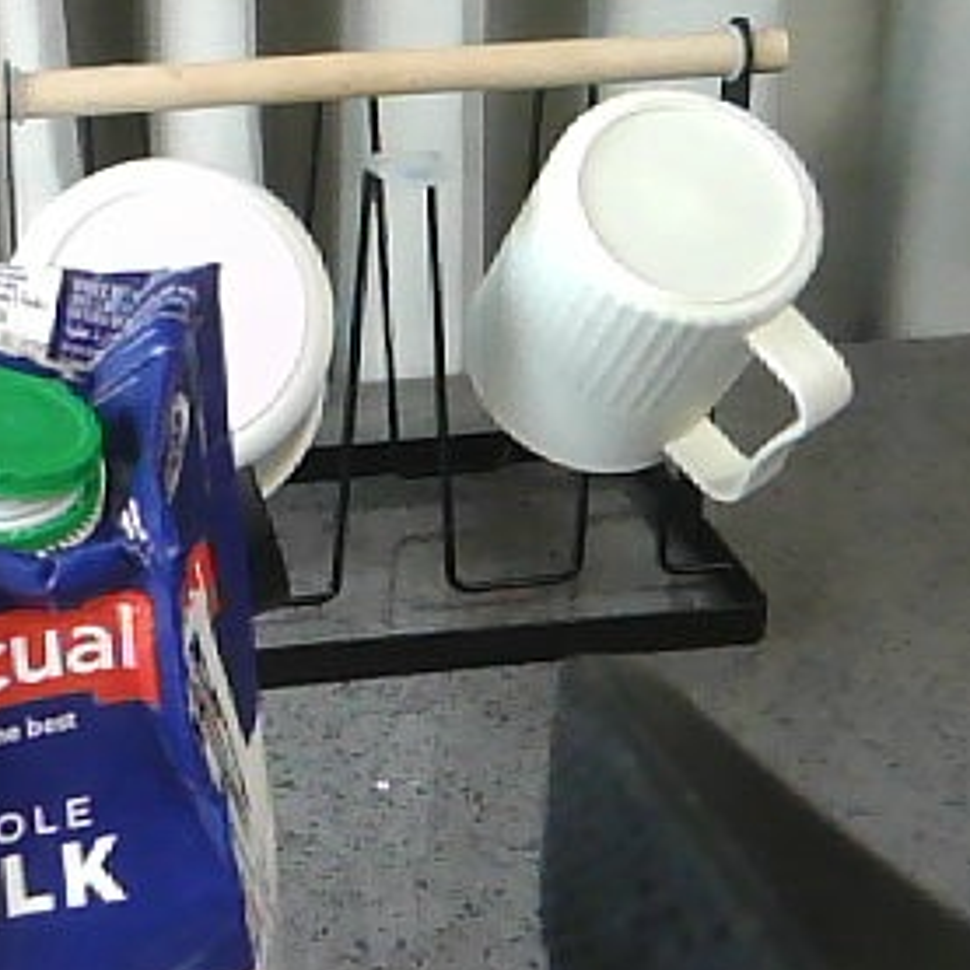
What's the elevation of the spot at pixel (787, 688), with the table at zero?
It's 0.0 inches up.
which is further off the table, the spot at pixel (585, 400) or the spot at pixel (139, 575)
The spot at pixel (139, 575) is higher.
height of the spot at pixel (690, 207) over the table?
It's 5.8 inches up.
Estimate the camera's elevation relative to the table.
The camera is at 12.0 inches.
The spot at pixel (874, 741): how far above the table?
Its height is 0.0 inches.
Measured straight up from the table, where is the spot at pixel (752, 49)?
It's 6.7 inches up.
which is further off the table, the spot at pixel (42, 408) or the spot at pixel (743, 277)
It's the spot at pixel (42, 408).
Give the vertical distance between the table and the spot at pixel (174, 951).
It's 4.5 inches up.
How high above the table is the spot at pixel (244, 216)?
It's 6.1 inches up.
